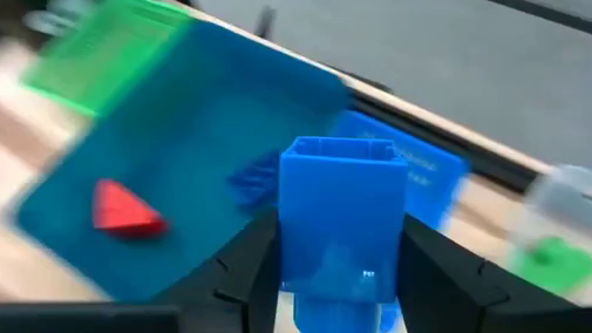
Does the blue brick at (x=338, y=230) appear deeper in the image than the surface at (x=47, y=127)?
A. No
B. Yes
A
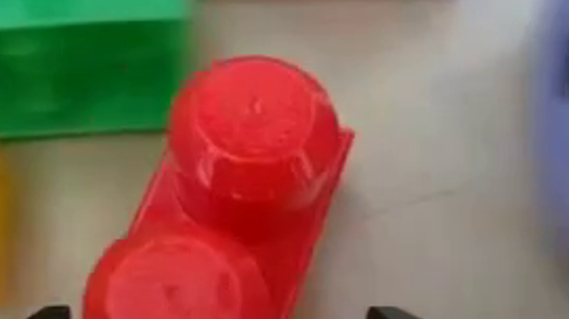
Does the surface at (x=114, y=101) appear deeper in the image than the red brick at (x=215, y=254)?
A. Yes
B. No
A
